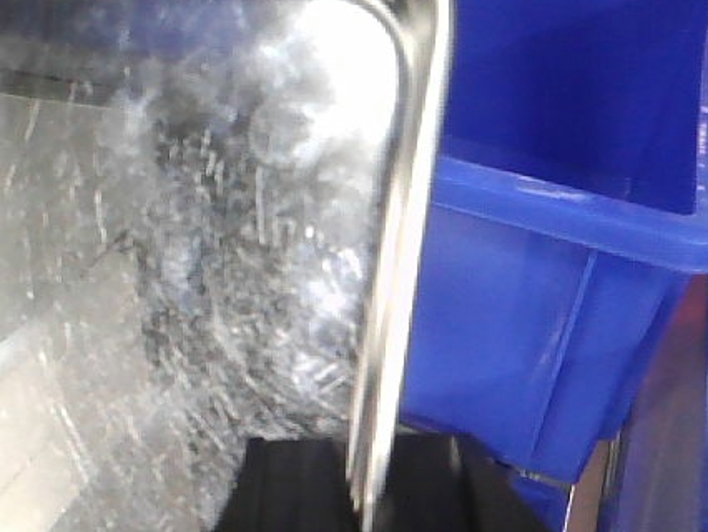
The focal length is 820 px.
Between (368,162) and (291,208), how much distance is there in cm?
1.7

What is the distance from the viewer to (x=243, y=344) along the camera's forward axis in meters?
0.149

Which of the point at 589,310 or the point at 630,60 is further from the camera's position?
the point at 630,60

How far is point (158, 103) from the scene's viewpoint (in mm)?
172

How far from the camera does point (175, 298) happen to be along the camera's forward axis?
159mm

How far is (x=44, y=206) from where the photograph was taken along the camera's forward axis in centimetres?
18.0

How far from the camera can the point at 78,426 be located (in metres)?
0.166

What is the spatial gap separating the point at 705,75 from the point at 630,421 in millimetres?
183

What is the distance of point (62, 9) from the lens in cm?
18.0

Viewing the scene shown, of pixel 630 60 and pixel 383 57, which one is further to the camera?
pixel 630 60

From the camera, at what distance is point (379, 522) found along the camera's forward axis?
9.8cm

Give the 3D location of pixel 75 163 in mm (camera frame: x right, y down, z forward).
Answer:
(-60, -22, 178)

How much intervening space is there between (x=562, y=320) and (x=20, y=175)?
0.252 meters

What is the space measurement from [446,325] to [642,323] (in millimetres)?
89

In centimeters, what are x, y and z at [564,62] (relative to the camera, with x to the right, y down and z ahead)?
(16.3, -15.8, 64.5)

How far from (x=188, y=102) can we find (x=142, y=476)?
0.075 meters

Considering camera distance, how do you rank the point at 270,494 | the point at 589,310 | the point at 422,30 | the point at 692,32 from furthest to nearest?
the point at 692,32
the point at 589,310
the point at 422,30
the point at 270,494

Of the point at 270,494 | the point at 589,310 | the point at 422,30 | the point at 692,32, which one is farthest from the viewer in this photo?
the point at 692,32

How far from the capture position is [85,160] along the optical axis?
0.583 feet

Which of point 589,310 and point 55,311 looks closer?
point 55,311

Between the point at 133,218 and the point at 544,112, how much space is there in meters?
0.575

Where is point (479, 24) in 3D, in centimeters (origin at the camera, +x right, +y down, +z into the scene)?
(10.0, -19.2, 65.8)

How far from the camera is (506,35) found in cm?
65.4
